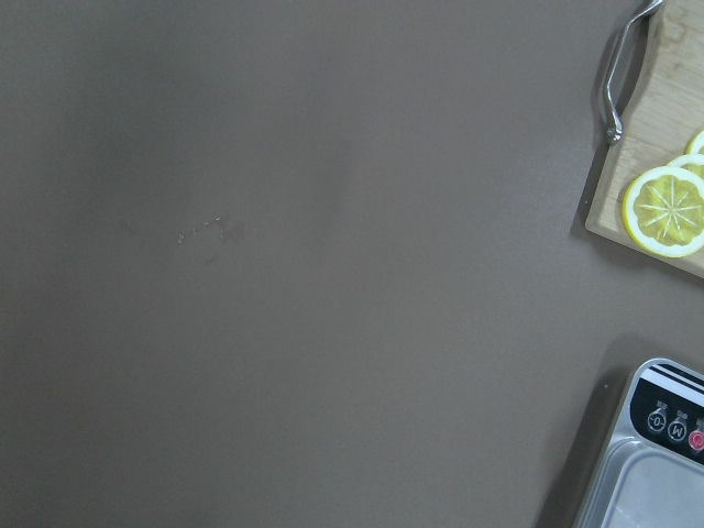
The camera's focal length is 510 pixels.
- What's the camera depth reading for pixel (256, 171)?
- The depth of pixel (256, 171) is 32.3 centimetres.
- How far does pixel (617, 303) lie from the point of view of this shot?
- The distance between the lens and pixel (617, 303) is 33.9 centimetres.
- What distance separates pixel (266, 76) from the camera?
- Pixel (266, 76) is at a depth of 32.9 centimetres.
